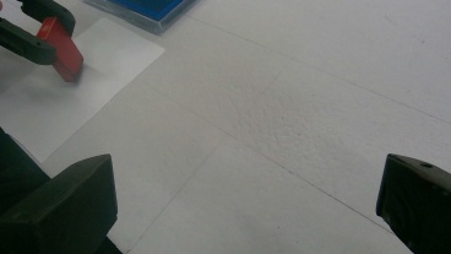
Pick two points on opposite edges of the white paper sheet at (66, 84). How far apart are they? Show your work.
Actual size ≈ 14.9 cm
Opposite edges: (11, 135), (127, 30)
Size in pixels = √((127 − 11)² + (135 − 30)²) = 156 px
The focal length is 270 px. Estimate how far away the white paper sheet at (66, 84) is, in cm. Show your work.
Depth = focal length × actual size / size in pixels = 270 × 14.9 / 156 = 25.8 cm
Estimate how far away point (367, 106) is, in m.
0.20
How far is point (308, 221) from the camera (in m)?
0.17
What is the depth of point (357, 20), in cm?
24.4
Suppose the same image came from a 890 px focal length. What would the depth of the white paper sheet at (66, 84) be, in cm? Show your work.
Depth = focal length × actual size / size in pixels = 890 × 14.9 / 156 = 85.0 cm
